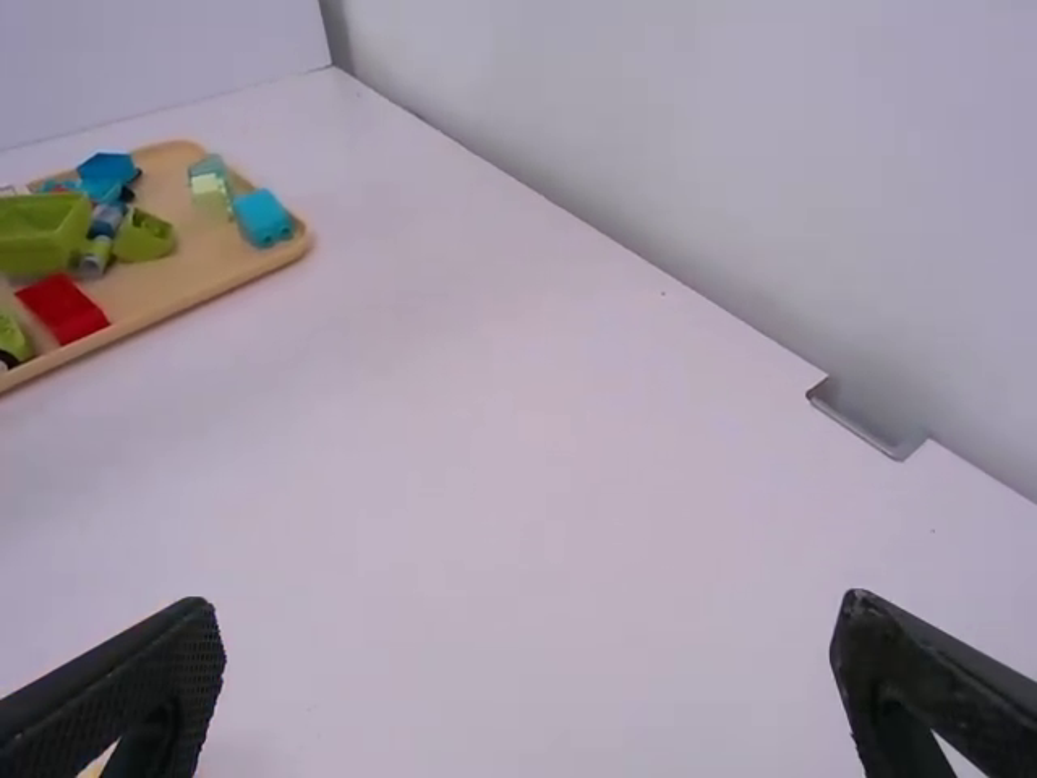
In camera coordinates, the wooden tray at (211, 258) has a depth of 49 centimeters.
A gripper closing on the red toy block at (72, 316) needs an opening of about 3 centimeters.
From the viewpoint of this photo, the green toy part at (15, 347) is 40 centimeters away.
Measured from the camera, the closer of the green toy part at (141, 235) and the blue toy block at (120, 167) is the green toy part.
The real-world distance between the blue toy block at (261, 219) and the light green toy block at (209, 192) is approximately 6 centimeters.
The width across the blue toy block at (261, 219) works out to 4 centimeters.
